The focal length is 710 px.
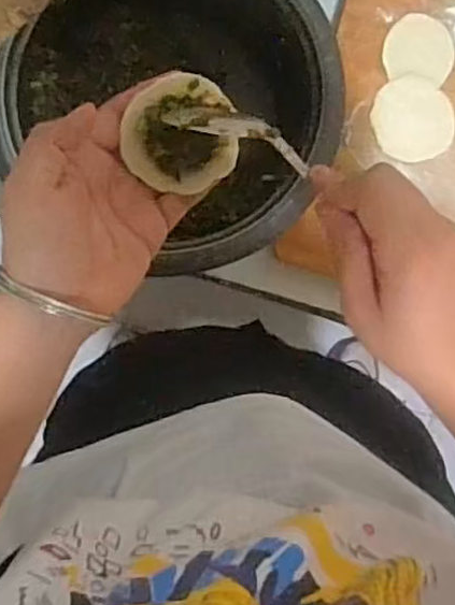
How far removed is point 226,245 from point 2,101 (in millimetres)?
193

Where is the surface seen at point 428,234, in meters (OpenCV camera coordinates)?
(0.092, -0.032, 0.324)

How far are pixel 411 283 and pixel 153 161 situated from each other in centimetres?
15.0

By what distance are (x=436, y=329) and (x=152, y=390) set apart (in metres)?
0.431

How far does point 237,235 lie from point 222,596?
29.0 cm

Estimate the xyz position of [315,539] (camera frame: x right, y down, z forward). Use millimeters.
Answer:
(42, 109, 351)

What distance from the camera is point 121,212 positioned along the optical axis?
1.239ft

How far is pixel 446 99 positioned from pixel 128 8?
0.938 ft

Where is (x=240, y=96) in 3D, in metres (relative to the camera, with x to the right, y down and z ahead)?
(0.011, -0.182, 0.608)

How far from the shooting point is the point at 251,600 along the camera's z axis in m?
0.294

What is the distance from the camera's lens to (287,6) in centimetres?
50.2

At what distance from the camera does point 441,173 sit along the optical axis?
0.615m

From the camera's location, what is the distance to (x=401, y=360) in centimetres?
35.3

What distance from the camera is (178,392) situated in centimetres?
73.1

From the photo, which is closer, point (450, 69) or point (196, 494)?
point (196, 494)

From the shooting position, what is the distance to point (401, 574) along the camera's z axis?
0.347 meters

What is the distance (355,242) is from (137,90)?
0.139 metres

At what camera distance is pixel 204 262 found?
0.538 meters

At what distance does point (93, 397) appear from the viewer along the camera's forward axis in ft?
2.366
